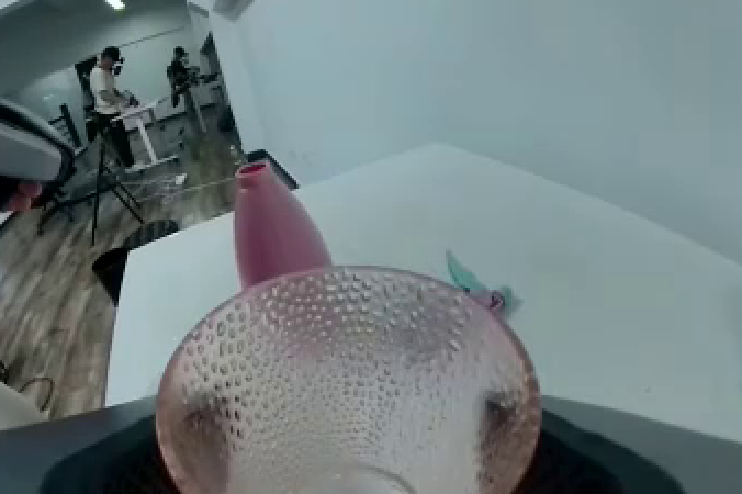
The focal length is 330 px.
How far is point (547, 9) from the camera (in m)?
0.39
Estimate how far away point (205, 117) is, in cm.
518.6
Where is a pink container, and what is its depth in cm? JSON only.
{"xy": [277, 236], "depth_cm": 24.3}
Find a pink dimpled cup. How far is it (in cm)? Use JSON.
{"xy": [350, 418], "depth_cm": 9.5}
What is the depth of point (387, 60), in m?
0.82
